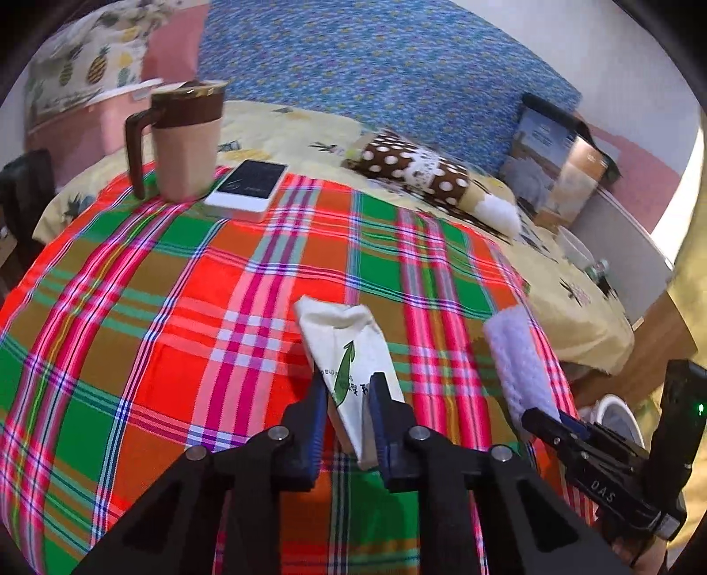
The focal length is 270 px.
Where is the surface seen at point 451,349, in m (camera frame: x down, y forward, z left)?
(0.032, 0.214, -0.084)

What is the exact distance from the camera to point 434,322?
22.8 cm

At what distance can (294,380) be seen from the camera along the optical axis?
0.527 ft

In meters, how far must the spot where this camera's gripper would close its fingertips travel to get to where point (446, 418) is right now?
0.09

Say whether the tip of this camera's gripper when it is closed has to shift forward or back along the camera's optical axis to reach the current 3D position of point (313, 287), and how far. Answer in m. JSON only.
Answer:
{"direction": "forward", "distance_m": 0.080}

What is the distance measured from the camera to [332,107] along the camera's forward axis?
99.2 cm

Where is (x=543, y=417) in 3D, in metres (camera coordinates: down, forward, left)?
(0.078, 0.150, -0.140)

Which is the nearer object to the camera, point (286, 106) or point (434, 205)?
point (434, 205)

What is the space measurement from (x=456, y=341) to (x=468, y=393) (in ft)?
0.16

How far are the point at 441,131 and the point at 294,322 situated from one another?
1.33 meters

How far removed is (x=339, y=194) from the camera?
31.4 centimetres

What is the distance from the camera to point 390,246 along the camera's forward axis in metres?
0.28

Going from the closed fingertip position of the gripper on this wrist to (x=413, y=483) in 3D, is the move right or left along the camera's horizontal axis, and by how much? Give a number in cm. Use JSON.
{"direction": "right", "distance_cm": 1.9}

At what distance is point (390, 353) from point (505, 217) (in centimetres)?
62.4

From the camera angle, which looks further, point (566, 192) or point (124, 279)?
point (566, 192)

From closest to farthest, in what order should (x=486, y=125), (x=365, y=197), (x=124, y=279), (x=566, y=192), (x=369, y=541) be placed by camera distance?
1. (x=369, y=541)
2. (x=124, y=279)
3. (x=365, y=197)
4. (x=566, y=192)
5. (x=486, y=125)

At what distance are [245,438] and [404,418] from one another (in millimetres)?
91

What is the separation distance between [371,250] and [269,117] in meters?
0.92

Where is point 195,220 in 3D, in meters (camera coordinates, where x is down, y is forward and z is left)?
(-0.086, 0.222, 0.149)

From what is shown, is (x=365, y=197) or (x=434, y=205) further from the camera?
(x=434, y=205)

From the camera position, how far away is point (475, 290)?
0.28 meters

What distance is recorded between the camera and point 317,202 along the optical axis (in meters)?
0.29

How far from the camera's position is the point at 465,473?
0.06 meters

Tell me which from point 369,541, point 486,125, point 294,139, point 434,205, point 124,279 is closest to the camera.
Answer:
point 369,541

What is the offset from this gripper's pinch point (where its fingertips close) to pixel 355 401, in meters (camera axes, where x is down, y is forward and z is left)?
(0.006, -0.013, -0.002)

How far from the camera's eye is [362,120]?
1.04 m

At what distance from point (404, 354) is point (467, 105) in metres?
1.36
